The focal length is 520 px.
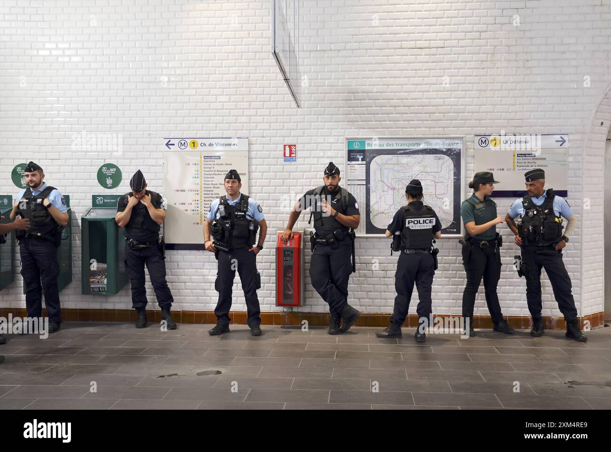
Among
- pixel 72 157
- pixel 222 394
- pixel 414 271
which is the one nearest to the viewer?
pixel 222 394

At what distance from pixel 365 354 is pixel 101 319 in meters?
3.72

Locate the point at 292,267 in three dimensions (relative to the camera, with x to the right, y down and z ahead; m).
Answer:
(-0.16, 0.51, 6.45)

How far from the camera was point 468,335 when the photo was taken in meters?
6.15

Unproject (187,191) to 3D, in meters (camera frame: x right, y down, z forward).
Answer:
(-1.55, -0.45, 6.80)

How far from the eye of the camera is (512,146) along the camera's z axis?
21.1 feet

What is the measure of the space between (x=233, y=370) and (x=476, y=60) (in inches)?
185

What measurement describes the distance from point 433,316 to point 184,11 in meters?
5.03

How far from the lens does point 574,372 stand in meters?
4.75

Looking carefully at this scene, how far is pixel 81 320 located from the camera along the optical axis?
275 inches

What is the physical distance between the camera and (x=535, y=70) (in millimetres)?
6367

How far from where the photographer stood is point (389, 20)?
6.52 meters

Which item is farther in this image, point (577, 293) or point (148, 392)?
point (577, 293)

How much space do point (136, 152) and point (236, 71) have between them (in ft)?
5.55

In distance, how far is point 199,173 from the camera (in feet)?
22.3

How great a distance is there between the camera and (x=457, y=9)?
6.43 m

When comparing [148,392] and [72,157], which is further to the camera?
[72,157]

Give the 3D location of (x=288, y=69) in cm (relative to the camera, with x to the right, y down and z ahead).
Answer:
(-17, -161, 534)

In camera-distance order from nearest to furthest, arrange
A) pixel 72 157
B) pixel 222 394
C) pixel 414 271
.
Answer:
pixel 222 394 < pixel 414 271 < pixel 72 157

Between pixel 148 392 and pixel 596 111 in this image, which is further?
pixel 596 111

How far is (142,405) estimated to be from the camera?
12.8 ft

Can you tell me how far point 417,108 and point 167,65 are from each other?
326 cm

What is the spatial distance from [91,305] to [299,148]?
3.49 m
